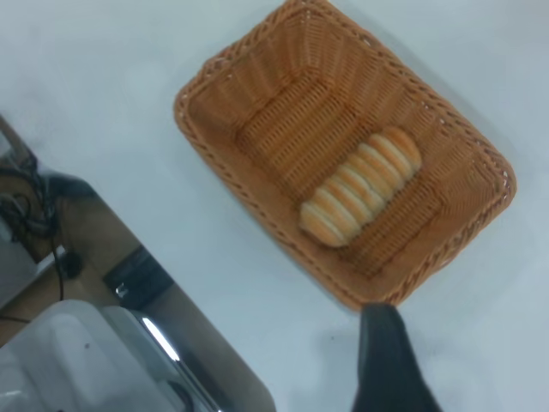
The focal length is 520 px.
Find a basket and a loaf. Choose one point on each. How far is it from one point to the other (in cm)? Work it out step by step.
Basket: at (256, 74), depth ≈ 56.6 cm
Loaf: at (361, 198), depth ≈ 51.7 cm
Offset in the image plane ≈ 17.2 cm
Depth offset = 56.6 - 51.7 = 4.9 cm
Total distance = sqrt(offset in the image plane^2 + depth offset^2) = sqrt(17.2^2 + 4.9^2) = 17.9 cm
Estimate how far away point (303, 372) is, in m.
0.537
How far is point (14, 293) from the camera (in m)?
1.481
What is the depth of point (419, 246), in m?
0.513
